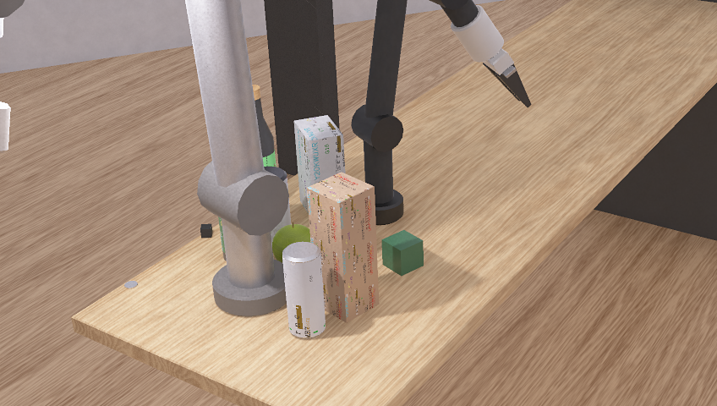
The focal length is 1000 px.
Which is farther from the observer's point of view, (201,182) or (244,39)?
(201,182)

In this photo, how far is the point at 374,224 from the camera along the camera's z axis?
143.1 cm

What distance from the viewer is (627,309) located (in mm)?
2707

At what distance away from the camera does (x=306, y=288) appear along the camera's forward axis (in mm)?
1384

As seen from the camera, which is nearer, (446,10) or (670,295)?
(446,10)

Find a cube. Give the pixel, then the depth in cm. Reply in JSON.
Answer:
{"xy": [402, 252], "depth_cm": 154.7}

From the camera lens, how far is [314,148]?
1660 millimetres

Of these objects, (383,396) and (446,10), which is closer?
(383,396)

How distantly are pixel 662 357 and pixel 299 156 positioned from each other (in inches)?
49.57

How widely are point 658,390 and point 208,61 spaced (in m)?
1.561

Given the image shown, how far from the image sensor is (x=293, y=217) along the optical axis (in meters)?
1.746

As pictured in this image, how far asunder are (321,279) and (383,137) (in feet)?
1.088

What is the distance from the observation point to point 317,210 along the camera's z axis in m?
1.409

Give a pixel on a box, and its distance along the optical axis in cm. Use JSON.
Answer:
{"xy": [317, 152], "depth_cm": 166.5}

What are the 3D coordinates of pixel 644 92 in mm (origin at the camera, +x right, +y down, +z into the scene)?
(622, -240, 2178)

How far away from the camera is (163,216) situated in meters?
3.286

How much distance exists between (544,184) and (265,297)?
24.05 inches

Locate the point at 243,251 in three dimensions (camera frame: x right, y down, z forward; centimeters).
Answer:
(-16.8, 7.1, 145.6)

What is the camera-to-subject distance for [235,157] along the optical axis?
138.2 centimetres
